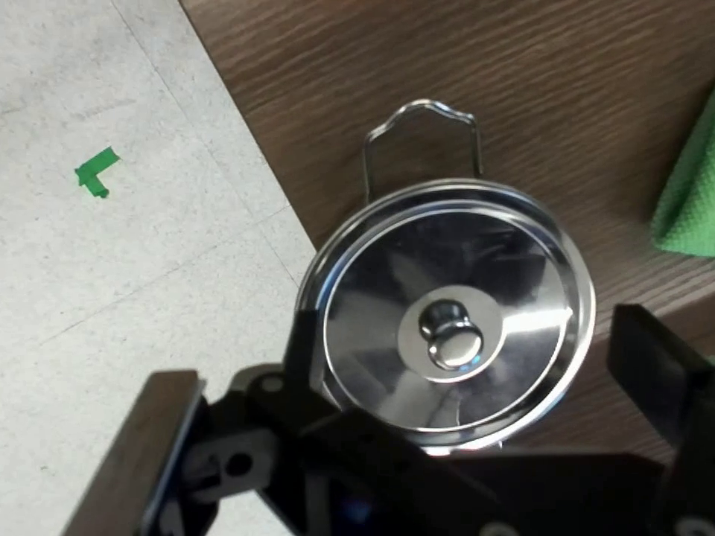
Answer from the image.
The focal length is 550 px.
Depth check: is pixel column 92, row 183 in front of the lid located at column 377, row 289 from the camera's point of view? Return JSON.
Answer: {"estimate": false}
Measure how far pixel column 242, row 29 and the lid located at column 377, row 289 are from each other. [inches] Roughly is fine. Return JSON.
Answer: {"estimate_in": 4}
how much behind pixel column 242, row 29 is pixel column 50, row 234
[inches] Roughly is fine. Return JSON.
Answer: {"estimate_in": 28}
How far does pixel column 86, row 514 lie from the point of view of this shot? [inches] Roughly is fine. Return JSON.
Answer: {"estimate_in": 3}
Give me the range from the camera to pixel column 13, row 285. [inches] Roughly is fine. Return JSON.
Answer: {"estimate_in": 35}
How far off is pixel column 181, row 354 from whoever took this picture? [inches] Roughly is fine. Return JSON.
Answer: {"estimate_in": 37}
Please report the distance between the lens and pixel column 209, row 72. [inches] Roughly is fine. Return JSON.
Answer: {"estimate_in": 32}
